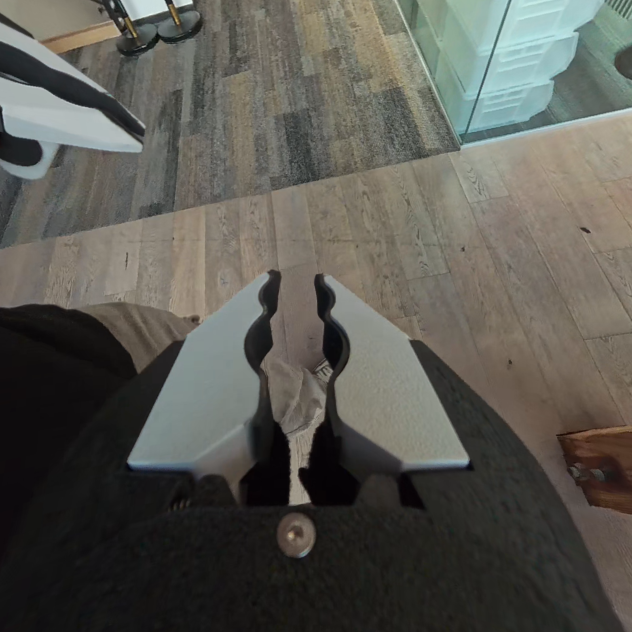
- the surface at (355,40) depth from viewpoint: 6.3 feet
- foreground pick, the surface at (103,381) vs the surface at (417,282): the surface at (103,381)
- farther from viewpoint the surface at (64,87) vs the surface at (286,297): the surface at (286,297)
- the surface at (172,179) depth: 5.5 feet
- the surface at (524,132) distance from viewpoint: 4.9 feet
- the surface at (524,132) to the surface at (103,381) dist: 6.2 feet
